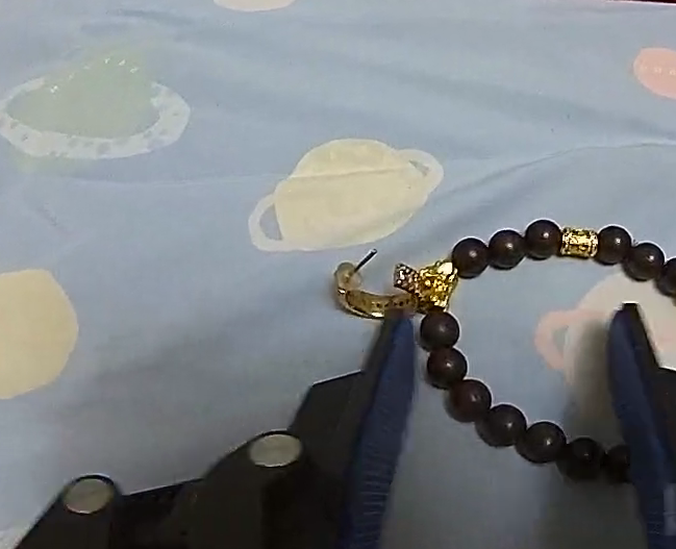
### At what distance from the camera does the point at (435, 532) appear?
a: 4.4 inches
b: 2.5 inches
a

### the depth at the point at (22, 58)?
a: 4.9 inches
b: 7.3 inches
b

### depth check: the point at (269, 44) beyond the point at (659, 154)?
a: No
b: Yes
b

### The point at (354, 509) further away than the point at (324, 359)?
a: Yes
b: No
b

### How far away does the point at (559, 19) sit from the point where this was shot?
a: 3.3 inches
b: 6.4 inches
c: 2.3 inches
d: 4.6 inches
b

